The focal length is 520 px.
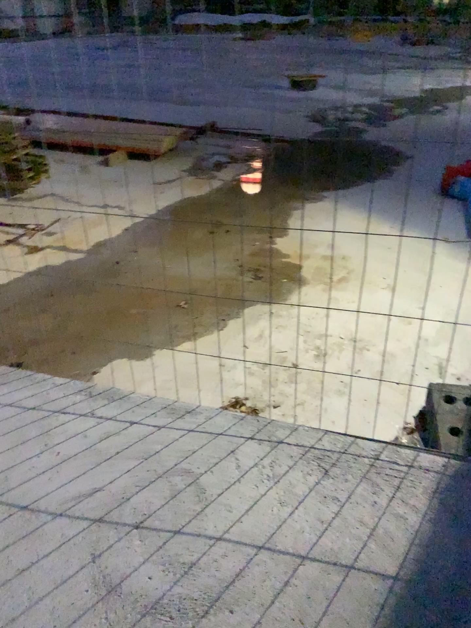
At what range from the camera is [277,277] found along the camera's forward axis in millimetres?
3727

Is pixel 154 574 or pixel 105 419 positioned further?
pixel 105 419

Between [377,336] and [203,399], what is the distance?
110 cm

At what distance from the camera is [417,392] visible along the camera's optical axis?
263 centimetres

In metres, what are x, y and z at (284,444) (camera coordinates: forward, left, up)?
(1.95, -0.19, -0.51)

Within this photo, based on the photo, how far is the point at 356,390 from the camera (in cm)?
264

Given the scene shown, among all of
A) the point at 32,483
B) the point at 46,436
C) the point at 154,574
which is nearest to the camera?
the point at 154,574

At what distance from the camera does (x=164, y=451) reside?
1.95m

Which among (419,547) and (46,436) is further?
(46,436)

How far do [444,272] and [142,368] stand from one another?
2.20 metres

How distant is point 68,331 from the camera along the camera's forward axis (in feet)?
10.5

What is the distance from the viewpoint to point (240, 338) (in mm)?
3045

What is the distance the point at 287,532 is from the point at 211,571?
26cm

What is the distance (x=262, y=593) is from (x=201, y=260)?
2842 millimetres

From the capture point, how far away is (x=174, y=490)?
1782 mm

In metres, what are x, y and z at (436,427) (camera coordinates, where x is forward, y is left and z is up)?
(2.20, -0.85, -0.51)

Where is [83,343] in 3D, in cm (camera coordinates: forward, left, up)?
(305, 88, -21)

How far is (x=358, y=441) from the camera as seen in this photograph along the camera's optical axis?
6.37 feet

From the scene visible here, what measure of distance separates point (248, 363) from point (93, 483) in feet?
3.94

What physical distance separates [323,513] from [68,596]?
2.62ft

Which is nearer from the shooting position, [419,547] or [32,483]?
[419,547]

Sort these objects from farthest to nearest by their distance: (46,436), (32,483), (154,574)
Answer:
(46,436) > (32,483) > (154,574)

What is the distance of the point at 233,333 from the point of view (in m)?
3.10
